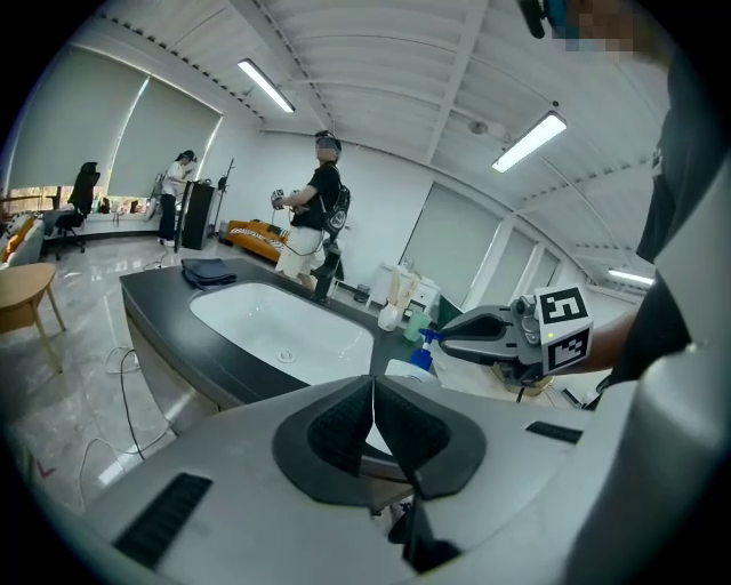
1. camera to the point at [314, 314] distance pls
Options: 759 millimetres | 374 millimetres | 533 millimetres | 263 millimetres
533 millimetres
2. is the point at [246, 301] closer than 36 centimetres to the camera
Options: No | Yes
No
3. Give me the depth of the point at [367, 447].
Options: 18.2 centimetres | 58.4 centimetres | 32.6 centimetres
18.2 centimetres
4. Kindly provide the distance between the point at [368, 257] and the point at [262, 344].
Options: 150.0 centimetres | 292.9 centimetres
292.9 centimetres
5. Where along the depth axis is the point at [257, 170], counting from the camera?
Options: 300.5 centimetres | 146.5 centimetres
300.5 centimetres
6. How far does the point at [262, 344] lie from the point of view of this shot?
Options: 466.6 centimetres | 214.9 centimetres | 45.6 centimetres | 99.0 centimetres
45.6 centimetres
